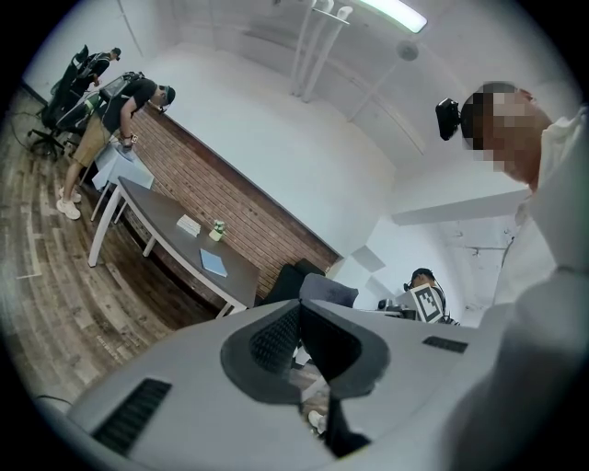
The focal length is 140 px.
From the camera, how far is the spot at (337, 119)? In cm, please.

158.8 cm

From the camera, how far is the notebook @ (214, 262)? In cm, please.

76.3 cm

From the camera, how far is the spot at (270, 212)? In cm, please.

149.5 cm

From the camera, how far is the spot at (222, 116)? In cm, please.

124.4 cm

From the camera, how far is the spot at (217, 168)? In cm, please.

136.3 cm

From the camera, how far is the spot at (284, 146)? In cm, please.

140.7 cm

